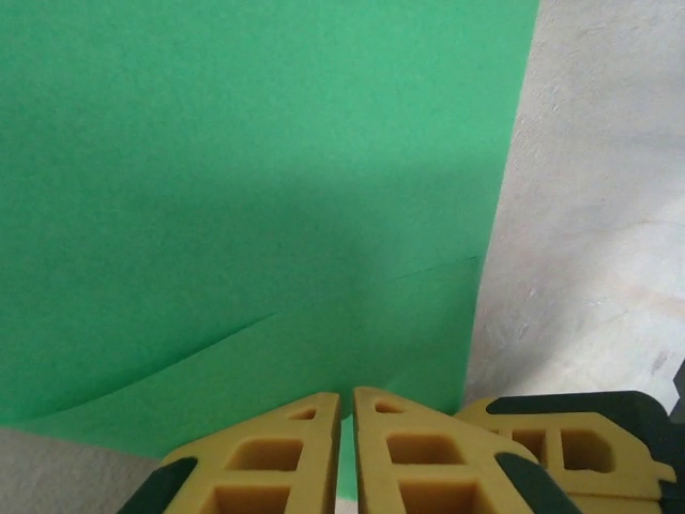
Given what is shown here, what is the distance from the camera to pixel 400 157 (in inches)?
3.15

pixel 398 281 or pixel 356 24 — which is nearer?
pixel 356 24

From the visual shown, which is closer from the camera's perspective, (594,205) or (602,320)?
(594,205)

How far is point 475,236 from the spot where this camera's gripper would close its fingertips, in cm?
5.2

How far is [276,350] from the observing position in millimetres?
77

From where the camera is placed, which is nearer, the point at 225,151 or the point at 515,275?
the point at 225,151

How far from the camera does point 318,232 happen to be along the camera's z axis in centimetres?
7.5

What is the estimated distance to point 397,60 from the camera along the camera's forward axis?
7.3 centimetres

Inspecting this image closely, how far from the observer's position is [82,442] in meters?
0.063

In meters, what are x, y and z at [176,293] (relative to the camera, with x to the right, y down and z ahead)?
(-0.025, 0.006, 0.063)

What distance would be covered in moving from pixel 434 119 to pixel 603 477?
82mm

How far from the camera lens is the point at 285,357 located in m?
0.078

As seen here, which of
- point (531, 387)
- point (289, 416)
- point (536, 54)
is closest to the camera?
point (289, 416)

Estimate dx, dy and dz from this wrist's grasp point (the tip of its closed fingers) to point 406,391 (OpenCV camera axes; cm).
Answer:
(1.6, 0.0, 1.0)

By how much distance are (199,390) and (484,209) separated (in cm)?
7.5

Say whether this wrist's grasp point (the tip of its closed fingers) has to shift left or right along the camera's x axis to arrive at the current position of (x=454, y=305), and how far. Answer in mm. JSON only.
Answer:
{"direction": "right", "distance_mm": 28}

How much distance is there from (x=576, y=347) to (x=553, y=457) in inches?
3.47

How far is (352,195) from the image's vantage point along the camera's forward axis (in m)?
0.076

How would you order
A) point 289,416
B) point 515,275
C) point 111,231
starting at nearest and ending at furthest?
point 111,231
point 289,416
point 515,275

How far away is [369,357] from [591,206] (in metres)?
0.099

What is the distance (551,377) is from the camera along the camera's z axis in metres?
0.163

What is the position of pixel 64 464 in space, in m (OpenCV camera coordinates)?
(-0.041, 0.032, 0.062)

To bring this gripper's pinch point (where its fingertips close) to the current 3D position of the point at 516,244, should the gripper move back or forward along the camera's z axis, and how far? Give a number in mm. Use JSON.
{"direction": "forward", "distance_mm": 24}

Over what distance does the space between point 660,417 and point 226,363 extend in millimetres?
97

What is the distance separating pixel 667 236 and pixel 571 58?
0.136 m

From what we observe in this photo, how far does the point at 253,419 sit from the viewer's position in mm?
77

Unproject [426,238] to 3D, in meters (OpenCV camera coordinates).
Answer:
(0.019, -0.004, 0.091)
